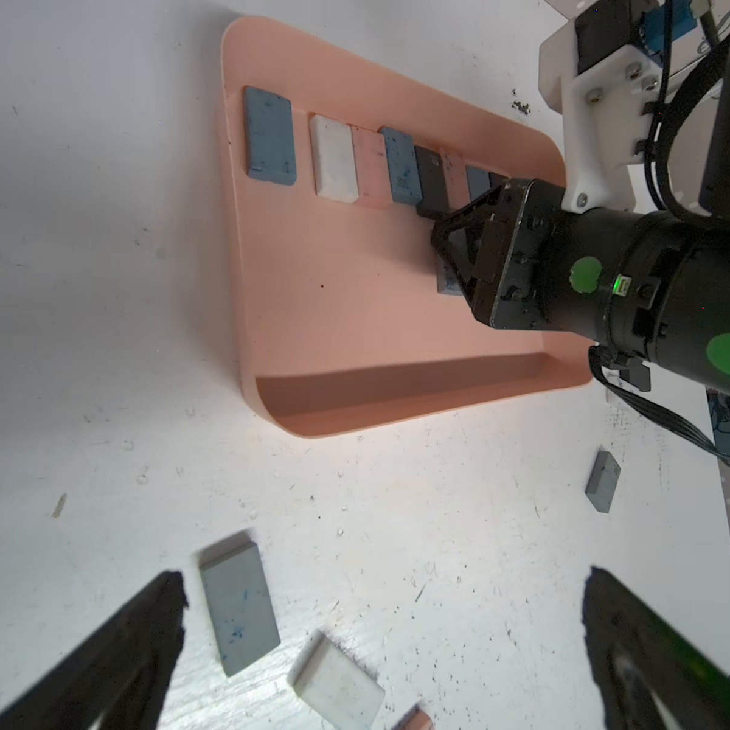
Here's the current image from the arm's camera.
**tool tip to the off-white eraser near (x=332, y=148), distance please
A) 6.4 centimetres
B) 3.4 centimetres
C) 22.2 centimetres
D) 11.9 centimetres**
C

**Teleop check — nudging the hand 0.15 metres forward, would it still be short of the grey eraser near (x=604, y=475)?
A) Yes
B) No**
A

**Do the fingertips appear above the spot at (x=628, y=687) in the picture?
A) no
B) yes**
B

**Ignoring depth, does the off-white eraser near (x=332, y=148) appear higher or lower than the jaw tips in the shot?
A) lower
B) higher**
B

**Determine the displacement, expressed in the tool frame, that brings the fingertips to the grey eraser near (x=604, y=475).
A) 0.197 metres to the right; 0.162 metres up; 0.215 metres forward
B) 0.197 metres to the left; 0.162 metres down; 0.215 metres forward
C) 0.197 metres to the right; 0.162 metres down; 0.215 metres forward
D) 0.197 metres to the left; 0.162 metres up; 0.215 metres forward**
C

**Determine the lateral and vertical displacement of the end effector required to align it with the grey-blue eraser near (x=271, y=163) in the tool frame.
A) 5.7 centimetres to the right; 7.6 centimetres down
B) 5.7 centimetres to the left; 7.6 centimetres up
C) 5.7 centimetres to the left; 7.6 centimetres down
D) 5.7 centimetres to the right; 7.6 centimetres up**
B

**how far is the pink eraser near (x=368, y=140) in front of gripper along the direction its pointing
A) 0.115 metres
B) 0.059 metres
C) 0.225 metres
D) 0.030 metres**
C

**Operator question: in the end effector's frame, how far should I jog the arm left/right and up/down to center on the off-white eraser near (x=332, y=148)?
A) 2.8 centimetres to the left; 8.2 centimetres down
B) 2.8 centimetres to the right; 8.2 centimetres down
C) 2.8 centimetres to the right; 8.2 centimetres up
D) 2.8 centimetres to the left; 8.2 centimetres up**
D

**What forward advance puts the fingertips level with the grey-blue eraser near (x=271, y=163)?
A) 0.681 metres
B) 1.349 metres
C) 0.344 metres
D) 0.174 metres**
D

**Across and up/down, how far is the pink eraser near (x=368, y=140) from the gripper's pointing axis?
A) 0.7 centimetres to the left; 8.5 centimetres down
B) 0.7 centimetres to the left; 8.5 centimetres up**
B

